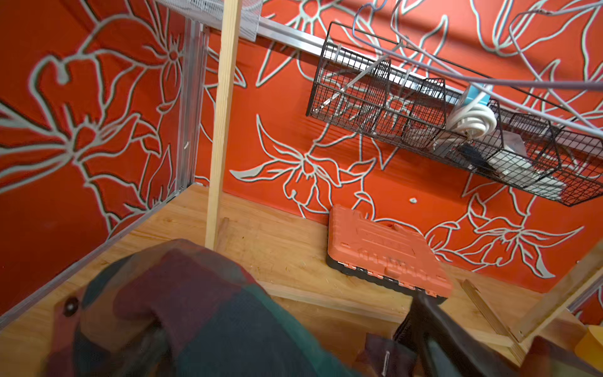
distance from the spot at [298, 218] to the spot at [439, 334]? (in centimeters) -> 51.6
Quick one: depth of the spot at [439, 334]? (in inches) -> 2.9
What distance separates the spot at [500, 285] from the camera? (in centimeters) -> 60.3
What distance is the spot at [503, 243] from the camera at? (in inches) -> 24.5
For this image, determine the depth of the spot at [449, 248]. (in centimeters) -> 63.7
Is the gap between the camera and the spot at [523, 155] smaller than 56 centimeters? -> yes
